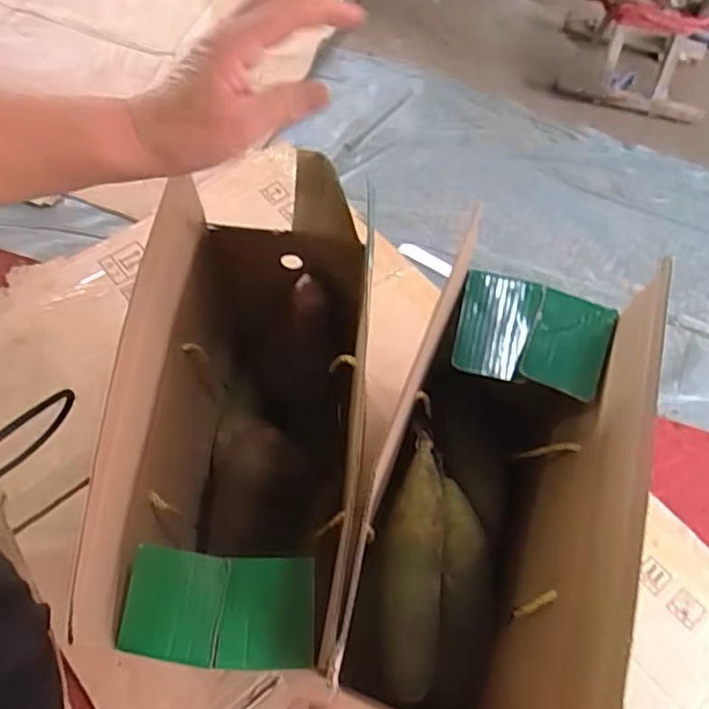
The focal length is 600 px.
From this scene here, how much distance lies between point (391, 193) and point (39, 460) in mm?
614

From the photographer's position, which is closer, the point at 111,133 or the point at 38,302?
the point at 111,133

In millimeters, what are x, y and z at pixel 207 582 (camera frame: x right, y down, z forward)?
(-100, 155, 395)

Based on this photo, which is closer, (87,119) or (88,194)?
(87,119)

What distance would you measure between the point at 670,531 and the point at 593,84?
76.0 cm

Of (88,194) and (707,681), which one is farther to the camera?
(88,194)

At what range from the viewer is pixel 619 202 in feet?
3.210

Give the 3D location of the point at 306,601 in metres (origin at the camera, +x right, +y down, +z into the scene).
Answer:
(-0.033, 0.170, 0.400)

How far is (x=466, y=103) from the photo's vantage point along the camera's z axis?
3.451 ft

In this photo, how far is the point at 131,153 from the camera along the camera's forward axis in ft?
1.140

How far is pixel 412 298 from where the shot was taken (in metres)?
0.826

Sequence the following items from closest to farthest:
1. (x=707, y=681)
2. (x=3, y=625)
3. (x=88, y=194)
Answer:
(x=3, y=625) → (x=707, y=681) → (x=88, y=194)

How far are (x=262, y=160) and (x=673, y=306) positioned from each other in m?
0.648

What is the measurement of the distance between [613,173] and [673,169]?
11.5 centimetres

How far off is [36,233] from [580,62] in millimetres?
995

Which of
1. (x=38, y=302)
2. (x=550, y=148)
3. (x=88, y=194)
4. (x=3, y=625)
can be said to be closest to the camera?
(x=3, y=625)

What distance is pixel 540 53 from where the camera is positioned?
3.890ft

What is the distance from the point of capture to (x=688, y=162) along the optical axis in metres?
1.048

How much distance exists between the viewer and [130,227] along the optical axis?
2.893 feet

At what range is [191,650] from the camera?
38.6 centimetres

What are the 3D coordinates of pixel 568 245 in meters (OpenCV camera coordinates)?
(0.319, -0.161, 0.931)

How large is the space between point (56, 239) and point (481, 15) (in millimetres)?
880

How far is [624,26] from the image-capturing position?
1.065m
